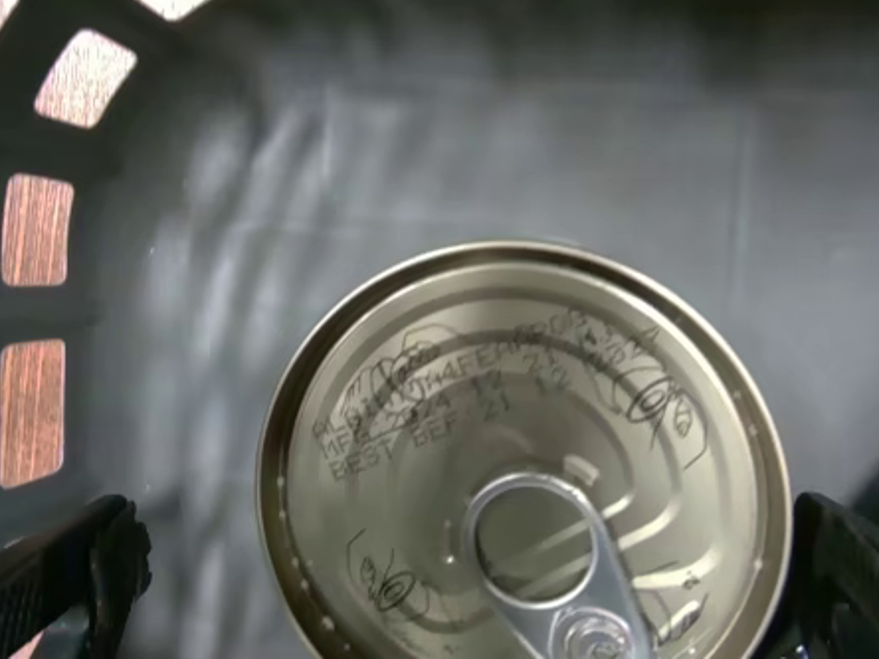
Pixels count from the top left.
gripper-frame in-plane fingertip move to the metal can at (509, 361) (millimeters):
right by 7, up by 24
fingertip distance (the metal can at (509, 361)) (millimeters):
27
